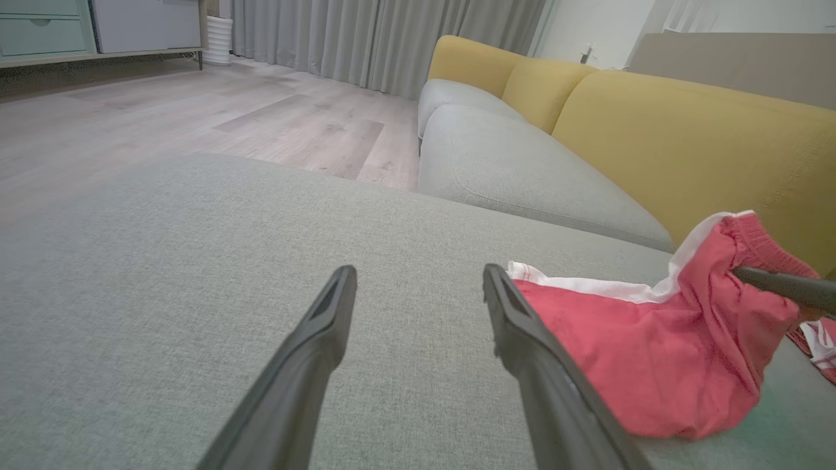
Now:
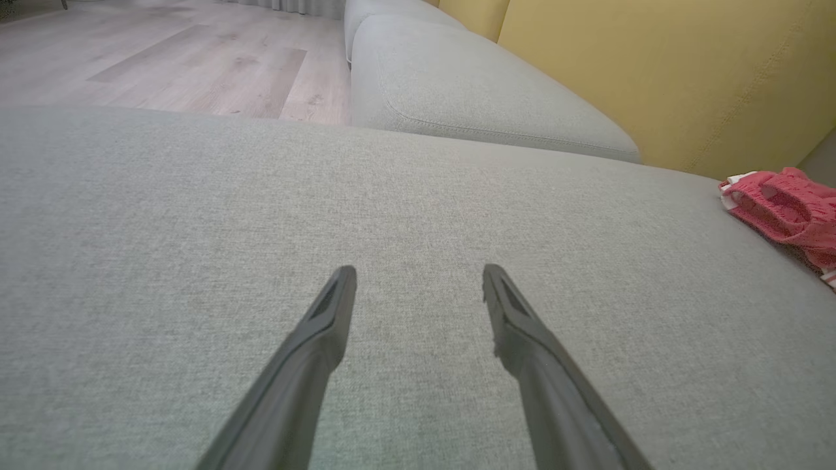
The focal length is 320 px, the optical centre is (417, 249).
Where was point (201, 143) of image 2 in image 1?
[342, 197]
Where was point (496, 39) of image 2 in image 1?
[551, 132]
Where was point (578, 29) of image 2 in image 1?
[624, 132]
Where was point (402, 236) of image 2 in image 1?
[470, 273]
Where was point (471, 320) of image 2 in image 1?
hidden
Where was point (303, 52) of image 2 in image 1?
[381, 125]
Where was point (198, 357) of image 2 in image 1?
[359, 314]
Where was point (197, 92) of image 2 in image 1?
[295, 148]
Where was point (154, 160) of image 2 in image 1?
[317, 204]
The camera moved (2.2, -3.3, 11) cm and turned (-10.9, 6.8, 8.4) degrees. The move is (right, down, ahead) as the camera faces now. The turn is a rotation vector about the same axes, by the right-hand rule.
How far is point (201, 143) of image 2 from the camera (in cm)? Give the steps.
In image 1: (342, 197)
Lens distortion: small
Without the rotation = (342, 197) rotated by (10.9, -6.8, -8.4) degrees = (284, 144)
Parallax in x = 284 - 201 = 83 px
Pixels from centre = 284 - 417 = -133 px
Depth = (focal length × move right - pixels from centre × move ahead) / parallax = (320 × 2.2 - (-133) × 11) / 83 = (704 - (-1463)) / 83 = 2167 / 83 = 26.1 cm
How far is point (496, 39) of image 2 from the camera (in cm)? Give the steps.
In image 1: (551, 132)
Lens distortion: small
Without the rotation = (551, 132) rotated by (10.9, -6.8, -8.4) degrees = (495, 46)
Parallax in y = 46 - 39 = 7 px, too small to triangulate
Depth by eye ≈ 141.5 cm
